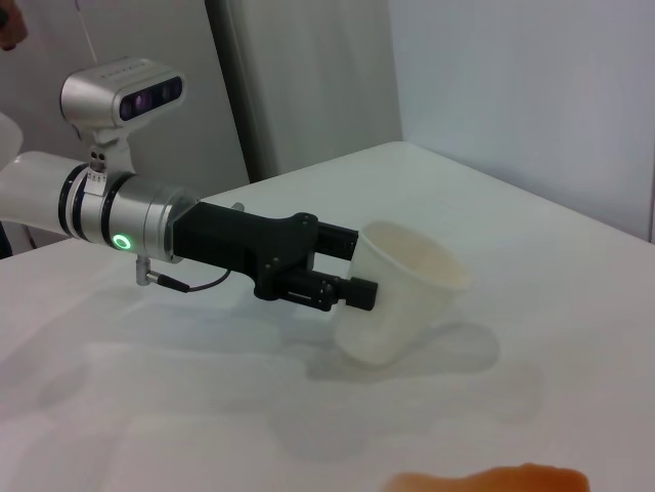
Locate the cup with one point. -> (394,302)
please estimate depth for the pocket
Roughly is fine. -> No pocket in view, so I can't say.
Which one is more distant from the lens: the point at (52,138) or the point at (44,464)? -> the point at (52,138)
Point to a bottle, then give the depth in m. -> I'd need a view that shows the bottle, and this one doesn't.
